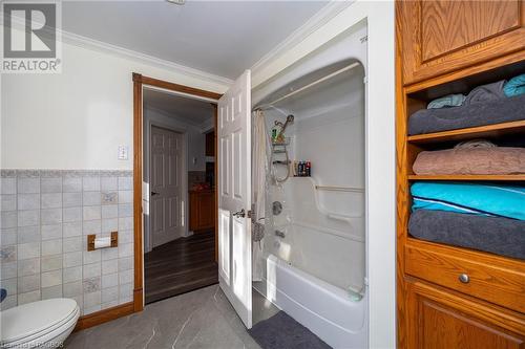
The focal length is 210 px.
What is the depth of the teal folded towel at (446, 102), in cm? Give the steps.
Edges: (427, 104), (465, 100)
True size: about 16.6 cm
Apparent size = sqrt((465 - 427)^2 + (104 - 100)^2) = 38 px
Distance from the camera = focal length * true size / apparent size = 210 * 16.6 / 38 = 91.7 cm
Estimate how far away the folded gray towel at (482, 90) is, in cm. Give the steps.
Edges: (464, 103), (506, 81)
True size: about 18.0 cm
Apparent size = sqrt((506 - 464)^2 + (103 - 81)^2) = 47 px
Distance from the camera = focal length * true size / apparent size = 210 * 18.0 / 47 = 80.4 cm
